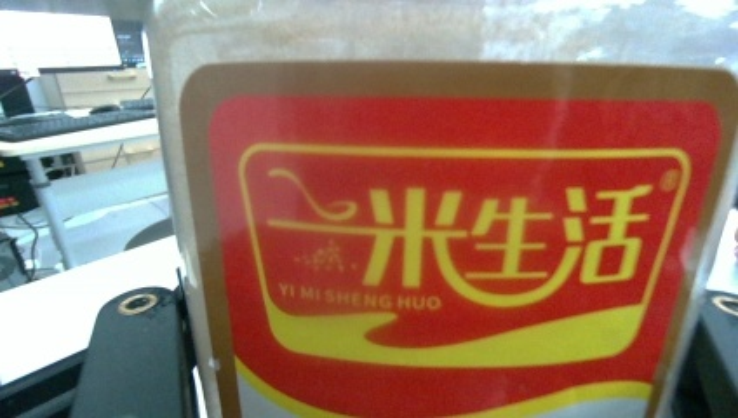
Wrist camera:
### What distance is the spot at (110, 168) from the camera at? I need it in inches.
Roughly 61.8 in.

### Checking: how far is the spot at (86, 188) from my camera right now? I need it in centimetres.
It's 139.9 cm away.

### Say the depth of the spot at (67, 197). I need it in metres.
About 1.357 m.

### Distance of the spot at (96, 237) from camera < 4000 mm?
Yes

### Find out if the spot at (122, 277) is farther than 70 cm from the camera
No

